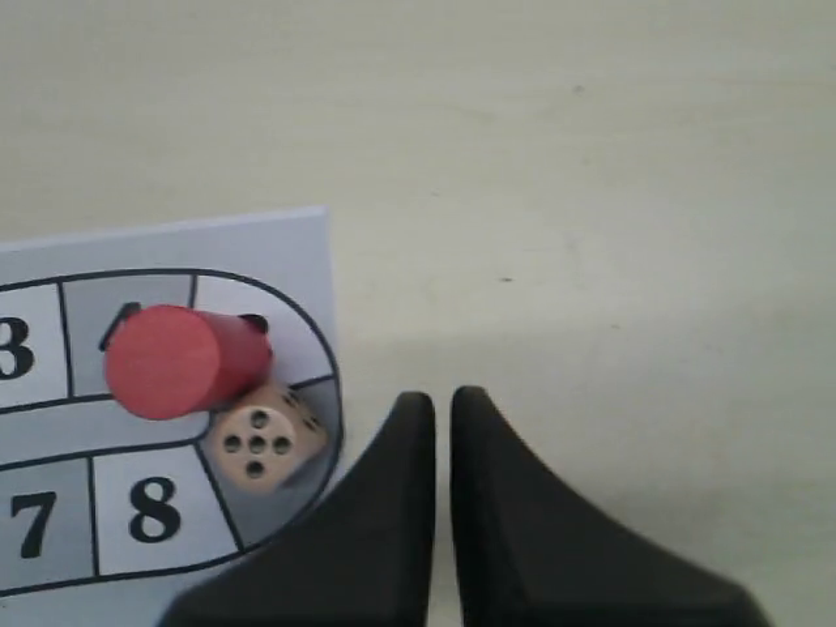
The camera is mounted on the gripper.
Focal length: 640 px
Would taping a card over the left half of the image leave the die seen at column 268, row 434 mostly uncovered? Answer: No
With pixel x increasing to the right, is the board seen at column 123, row 512's x-coordinate minus the image centre's x positive or negative? Answer: Negative
